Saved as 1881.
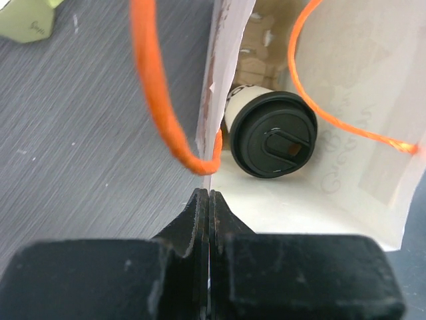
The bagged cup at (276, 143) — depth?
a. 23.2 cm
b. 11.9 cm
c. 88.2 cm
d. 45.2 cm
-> a. 23.2 cm
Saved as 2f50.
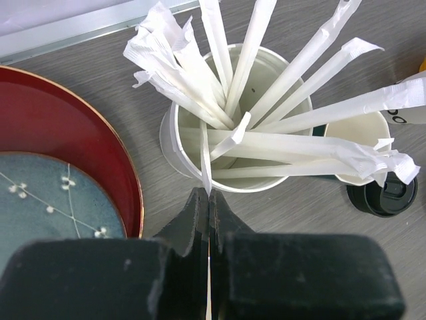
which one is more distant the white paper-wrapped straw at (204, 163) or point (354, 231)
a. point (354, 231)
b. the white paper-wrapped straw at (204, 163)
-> a. point (354, 231)
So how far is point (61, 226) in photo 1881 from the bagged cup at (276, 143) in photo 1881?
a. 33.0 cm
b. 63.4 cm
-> a. 33.0 cm
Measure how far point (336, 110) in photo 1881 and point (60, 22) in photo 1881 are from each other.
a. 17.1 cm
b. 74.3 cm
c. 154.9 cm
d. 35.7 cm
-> d. 35.7 cm
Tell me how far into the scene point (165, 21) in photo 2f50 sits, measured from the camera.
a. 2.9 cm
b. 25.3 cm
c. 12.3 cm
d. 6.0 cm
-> c. 12.3 cm
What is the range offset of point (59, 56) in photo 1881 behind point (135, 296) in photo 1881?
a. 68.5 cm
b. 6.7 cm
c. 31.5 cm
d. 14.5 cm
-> c. 31.5 cm
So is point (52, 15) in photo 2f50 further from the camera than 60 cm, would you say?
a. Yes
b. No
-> b. No
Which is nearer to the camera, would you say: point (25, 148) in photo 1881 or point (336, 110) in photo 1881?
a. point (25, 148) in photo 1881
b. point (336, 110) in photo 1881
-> b. point (336, 110) in photo 1881
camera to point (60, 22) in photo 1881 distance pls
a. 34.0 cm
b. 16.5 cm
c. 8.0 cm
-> a. 34.0 cm
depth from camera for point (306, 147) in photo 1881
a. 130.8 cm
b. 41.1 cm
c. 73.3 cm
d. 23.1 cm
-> d. 23.1 cm
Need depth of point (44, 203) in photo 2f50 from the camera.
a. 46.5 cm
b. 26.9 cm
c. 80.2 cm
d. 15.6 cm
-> b. 26.9 cm
